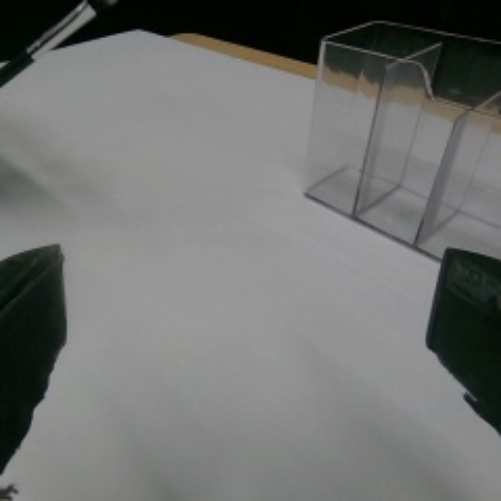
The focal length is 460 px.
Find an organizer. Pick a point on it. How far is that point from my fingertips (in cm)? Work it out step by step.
Where the fingertips would meet: at (237, 276), depth ≈ 11.2 cm
Organizer: at (451, 113), depth ≈ 21.5 cm
Forward = object depth − fingertip depth = 21.5 − 11.2 = 10.3 cm
Right of the fingertips ≈ 11.0 cm
Down from the fingertips ≈ -7.1 cm
Straight-line distance = √(forward² + right² + down²) = √(10.3² + 11.0² + (-7.1)²) = 16.7 cm
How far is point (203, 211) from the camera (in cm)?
30.1
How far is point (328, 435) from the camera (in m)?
0.178
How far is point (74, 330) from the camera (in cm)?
22.4
